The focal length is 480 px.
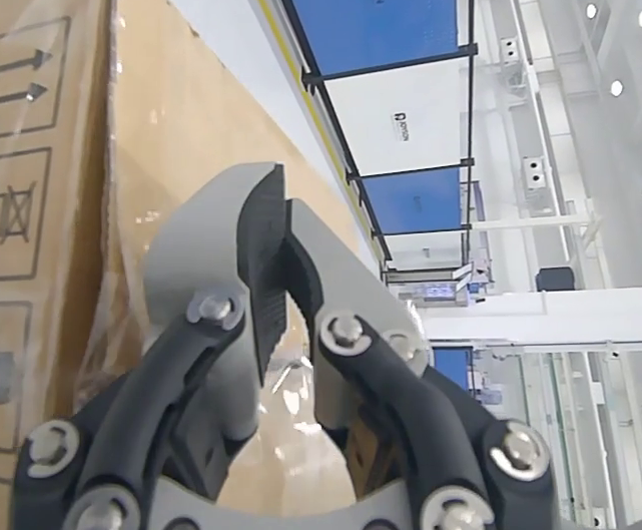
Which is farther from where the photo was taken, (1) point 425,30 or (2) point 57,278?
(1) point 425,30

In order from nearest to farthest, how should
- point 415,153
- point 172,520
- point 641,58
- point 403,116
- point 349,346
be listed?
point 172,520, point 349,346, point 403,116, point 415,153, point 641,58

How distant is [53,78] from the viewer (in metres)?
0.120

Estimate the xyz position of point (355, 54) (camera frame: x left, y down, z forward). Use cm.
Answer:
(-23.8, -141.3, 311.3)

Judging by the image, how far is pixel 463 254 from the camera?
5.657m

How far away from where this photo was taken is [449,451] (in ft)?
0.236

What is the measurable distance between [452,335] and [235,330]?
19.100 ft

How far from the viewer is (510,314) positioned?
5456 mm

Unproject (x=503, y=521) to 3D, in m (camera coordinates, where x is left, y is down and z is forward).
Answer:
(-0.024, 0.034, 0.069)

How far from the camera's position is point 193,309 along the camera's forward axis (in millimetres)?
90

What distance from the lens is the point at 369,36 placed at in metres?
2.960

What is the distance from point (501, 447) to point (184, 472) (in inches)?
1.97

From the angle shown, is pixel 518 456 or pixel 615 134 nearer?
pixel 518 456

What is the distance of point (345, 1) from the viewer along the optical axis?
106.13 inches

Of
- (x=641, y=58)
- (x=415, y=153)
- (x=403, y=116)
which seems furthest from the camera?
(x=641, y=58)

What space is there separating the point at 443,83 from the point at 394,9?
30.50 inches

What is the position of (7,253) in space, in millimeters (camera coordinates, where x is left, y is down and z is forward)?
(80, -2, 115)

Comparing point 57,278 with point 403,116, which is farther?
point 403,116

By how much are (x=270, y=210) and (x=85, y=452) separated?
0.065m

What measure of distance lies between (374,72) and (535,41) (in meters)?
3.619

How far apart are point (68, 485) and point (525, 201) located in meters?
6.478

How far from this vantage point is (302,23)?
285.7cm

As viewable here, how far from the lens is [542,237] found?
6156 mm
